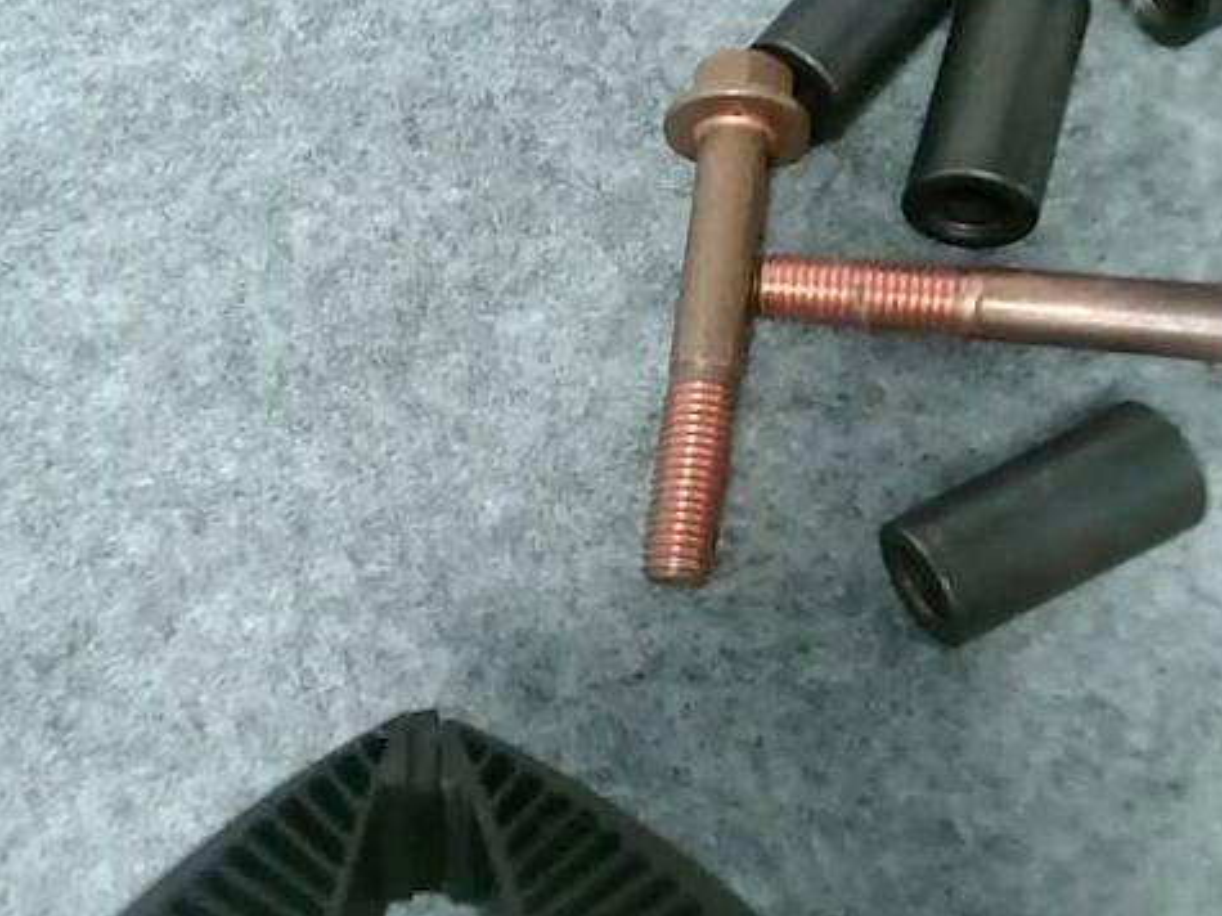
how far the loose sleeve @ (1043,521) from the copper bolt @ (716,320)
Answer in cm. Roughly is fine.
About 5 cm apart.
